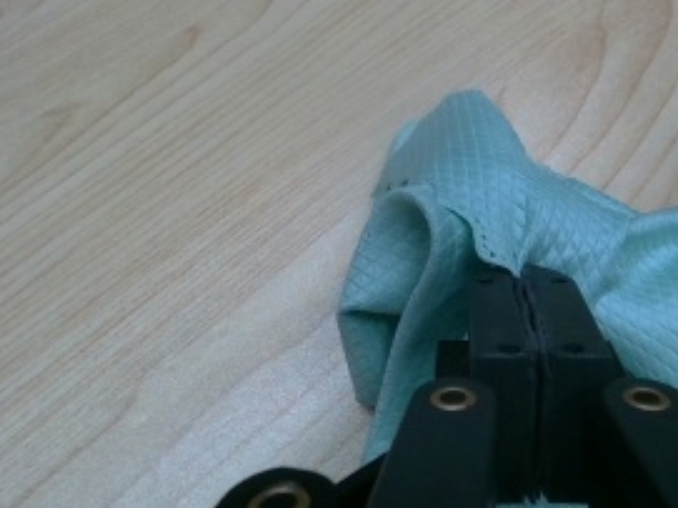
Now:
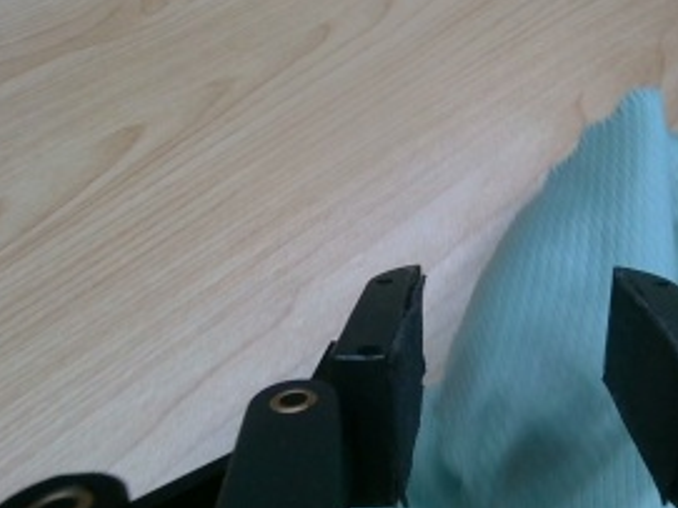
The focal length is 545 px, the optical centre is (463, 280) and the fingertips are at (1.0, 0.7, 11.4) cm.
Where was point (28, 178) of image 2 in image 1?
out of view
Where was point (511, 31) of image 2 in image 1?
[419, 15]
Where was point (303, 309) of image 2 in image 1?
[149, 400]
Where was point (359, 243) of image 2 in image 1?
[222, 305]
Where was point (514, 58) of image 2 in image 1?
[421, 50]
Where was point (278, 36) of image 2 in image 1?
[136, 46]
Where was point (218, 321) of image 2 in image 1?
[40, 424]
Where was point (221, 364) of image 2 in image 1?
[41, 482]
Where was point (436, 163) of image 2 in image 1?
[322, 193]
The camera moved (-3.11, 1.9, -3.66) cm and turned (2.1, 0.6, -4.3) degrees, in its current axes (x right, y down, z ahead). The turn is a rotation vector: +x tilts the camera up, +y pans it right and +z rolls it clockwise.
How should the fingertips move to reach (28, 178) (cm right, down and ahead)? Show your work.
Same point in image 1: out of view, so can't triangulate
Depth ~ 18.2 cm
Right of the camera ~ -14.7 cm
Down from the camera ~ -3.4 cm
From the fingertips = (right, down, depth) - fingertips = (-14.7, -3.4, 18.2) - (1.0, 0.7, 11.4) = (-15.7, -4.1, 6.8) cm
Would closing now pinch that exact spot? no
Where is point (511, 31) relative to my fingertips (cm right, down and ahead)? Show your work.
Same point in image 1: (419, 15)
Lens distortion: small
Without the rotation = (419, 15) rotated by (-2.1, -0.6, 4.3) degrees = (433, 36)
Disparity in x = 433 - 511 = -78 px
Pixels from centre = 433 - 463 = -30 px
Depth = (focal length * move right - pixels from centre * move ahead) / disparity = (545 * (-3.11) - (-30) * (-3.66)) / (-78) = (-1694.95 - 109.8) / (-78) = -1804.75 / (-78) = 23.1 cm
Right of the camera ~ 2.1 cm
Down from the camera ~ -10.7 cm
From the fingertips = (right, down, depth) - fingertips = (2.1, -10.7, 23.1) - (1.0, 0.7, 11.4) = (1.1, -11.4, 11.7) cm
Would closing now pinch that exact spot? no
